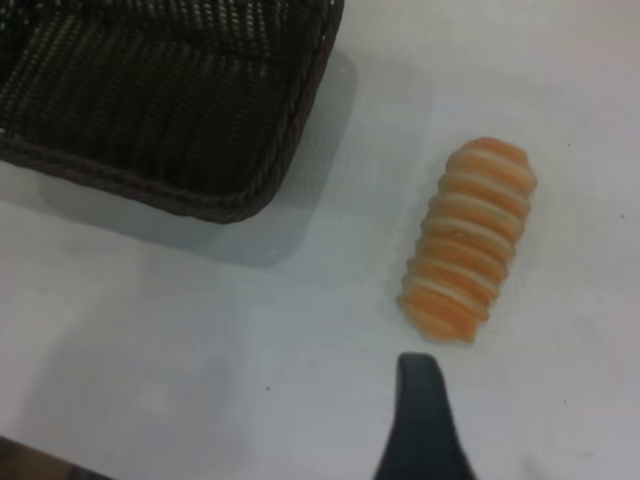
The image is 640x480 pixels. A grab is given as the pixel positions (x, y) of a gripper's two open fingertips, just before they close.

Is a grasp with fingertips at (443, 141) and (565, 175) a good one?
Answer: No

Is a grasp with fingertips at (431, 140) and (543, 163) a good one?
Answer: No

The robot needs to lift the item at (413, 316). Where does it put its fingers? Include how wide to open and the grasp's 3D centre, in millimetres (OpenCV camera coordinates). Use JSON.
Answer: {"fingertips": [[407, 223], [529, 262]], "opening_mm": 86, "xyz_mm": [106, -2, 424]}

